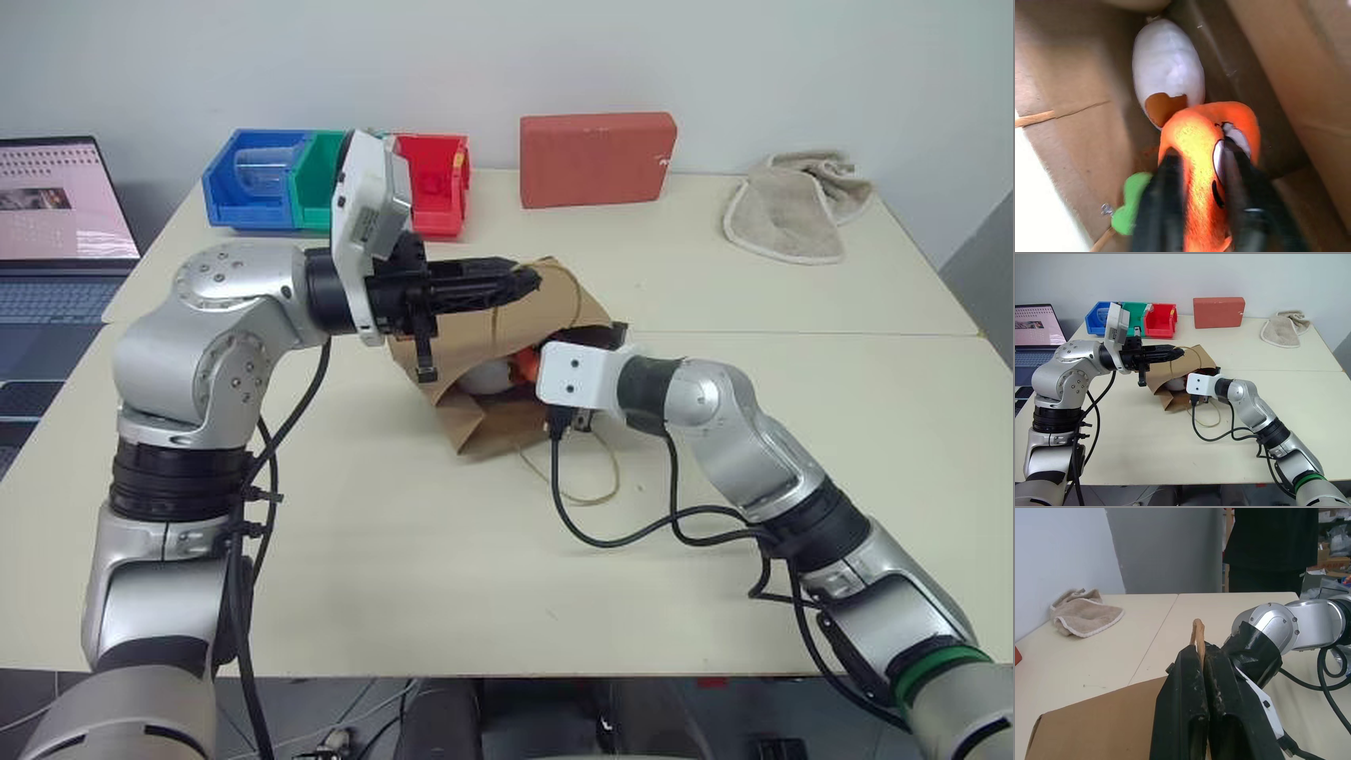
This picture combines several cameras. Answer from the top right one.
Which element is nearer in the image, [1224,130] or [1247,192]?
[1247,192]

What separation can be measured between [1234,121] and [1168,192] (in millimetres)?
58

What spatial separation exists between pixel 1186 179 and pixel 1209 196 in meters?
0.011

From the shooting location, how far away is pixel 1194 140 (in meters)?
0.089

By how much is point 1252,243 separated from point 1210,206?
22 millimetres

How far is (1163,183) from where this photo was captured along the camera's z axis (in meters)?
0.073

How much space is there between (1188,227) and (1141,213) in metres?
0.021

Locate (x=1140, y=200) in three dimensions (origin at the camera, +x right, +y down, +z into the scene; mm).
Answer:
(-14, 26, 73)

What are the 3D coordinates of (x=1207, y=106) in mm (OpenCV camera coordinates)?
(14, -10, 109)

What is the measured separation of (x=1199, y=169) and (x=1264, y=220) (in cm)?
3.1

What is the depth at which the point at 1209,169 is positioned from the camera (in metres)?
0.085

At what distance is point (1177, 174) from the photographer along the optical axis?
0.251 feet

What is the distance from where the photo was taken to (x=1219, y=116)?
10.7 cm

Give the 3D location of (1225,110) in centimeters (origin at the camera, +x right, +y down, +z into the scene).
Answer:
(2.5, -0.9, 11.4)

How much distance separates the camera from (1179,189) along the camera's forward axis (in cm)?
7.1

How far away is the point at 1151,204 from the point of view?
6.8cm

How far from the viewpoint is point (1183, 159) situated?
8.5 centimetres

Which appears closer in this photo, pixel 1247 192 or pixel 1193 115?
pixel 1247 192

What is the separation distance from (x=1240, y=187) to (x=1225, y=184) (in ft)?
0.033

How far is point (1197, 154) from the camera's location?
87 millimetres
